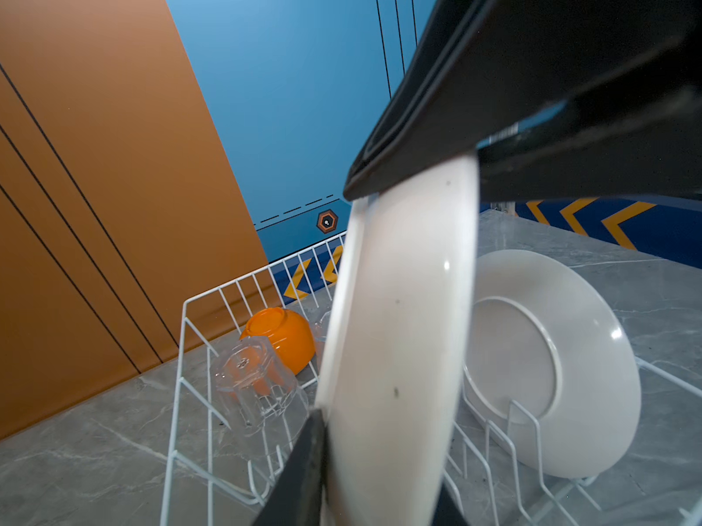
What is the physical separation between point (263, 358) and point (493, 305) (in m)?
0.229

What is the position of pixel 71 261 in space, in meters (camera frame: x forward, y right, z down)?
(0.455, -0.417, -0.002)

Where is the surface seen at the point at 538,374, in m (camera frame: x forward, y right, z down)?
(0.237, 0.153, 0.085)

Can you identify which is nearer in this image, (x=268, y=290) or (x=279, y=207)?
(x=279, y=207)

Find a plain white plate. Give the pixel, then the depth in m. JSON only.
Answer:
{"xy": [556, 365], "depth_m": 0.223}

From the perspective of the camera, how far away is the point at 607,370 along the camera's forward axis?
0.199 meters

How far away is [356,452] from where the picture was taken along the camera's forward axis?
67 mm

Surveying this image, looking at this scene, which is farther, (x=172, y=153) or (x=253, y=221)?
(x=253, y=221)

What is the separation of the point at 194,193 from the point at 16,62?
0.750 ft

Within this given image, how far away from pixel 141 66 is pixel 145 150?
4.08 inches

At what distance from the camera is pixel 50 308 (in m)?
0.464

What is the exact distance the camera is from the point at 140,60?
1.340 feet

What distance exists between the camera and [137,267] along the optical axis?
492 millimetres

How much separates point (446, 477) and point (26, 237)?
0.604 meters

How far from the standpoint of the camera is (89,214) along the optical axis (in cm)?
44.4

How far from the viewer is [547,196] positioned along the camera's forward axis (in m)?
0.061

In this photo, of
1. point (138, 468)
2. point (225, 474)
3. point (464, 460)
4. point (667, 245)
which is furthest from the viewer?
point (667, 245)

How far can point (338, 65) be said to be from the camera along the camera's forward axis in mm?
511
